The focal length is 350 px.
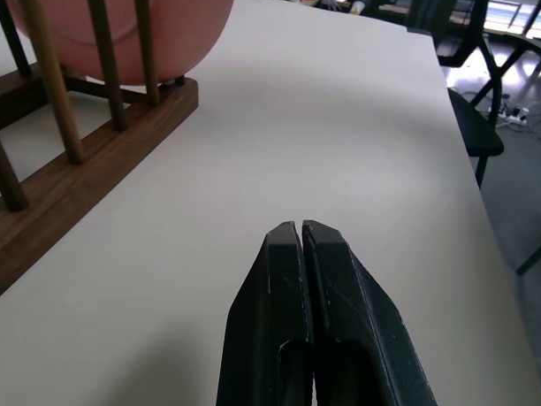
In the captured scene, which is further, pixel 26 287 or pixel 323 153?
pixel 323 153

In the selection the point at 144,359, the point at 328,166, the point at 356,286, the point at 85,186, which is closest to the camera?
the point at 356,286

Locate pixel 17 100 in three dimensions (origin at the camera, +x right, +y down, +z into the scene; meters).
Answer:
(-0.171, -0.070, 0.231)

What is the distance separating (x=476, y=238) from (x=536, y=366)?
74 mm

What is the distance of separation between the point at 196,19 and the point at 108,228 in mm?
135

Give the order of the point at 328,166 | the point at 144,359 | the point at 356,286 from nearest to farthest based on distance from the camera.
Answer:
the point at 356,286 < the point at 144,359 < the point at 328,166

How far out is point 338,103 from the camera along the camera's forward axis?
1.021ft

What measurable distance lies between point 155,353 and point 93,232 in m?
0.07

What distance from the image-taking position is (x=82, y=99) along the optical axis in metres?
0.27

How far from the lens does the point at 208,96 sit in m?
0.29

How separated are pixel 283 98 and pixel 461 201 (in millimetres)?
165

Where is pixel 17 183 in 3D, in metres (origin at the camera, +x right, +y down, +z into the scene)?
(-0.109, -0.008, 0.148)

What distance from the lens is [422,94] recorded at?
1.154 feet

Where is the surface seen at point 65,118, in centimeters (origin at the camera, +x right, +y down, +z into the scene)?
(-9.9, -4.1, 16.7)

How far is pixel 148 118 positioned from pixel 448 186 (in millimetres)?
203

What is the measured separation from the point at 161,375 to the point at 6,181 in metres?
0.10

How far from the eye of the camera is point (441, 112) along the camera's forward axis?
12.72 inches

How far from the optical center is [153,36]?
0.21m

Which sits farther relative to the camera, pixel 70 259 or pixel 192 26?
pixel 192 26

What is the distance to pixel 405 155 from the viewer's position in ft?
0.84

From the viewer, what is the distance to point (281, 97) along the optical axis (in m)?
0.31

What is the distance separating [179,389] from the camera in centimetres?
11.8

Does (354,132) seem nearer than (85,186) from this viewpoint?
No
